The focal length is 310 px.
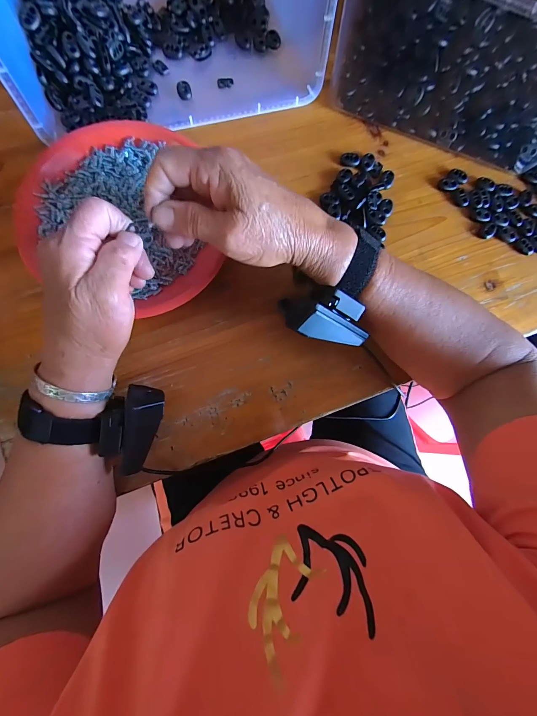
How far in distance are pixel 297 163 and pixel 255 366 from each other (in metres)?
0.231

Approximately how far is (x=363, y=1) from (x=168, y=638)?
2.034 ft

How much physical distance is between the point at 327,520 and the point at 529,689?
118 millimetres

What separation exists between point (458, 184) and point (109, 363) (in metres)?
0.417

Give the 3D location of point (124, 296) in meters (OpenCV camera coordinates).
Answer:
(-0.095, -0.040, 0.204)

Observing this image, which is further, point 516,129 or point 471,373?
point 516,129

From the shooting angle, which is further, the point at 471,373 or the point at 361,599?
the point at 471,373

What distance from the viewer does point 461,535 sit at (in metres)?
0.182

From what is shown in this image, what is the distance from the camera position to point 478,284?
35.2 cm

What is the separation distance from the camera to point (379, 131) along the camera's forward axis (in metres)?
0.364

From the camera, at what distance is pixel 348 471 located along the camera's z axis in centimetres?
25.2

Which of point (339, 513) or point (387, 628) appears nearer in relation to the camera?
point (387, 628)

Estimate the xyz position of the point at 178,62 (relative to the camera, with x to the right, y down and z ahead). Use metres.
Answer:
(-0.102, -0.332, 0.349)

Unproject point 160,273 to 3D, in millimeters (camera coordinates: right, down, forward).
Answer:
(-109, -85, 314)

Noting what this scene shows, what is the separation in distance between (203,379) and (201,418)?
3.8cm

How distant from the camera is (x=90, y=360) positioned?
0.687 feet

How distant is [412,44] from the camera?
35.1 centimetres

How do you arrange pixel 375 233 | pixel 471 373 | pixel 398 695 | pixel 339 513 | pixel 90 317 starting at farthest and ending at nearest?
1. pixel 375 233
2. pixel 471 373
3. pixel 339 513
4. pixel 90 317
5. pixel 398 695

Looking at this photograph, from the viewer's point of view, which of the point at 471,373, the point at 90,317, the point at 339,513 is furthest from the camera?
the point at 471,373

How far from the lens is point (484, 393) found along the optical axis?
25.7 centimetres

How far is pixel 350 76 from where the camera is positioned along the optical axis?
0.362 meters

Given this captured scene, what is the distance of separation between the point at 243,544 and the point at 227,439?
10.5 cm

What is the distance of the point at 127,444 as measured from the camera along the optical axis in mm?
237
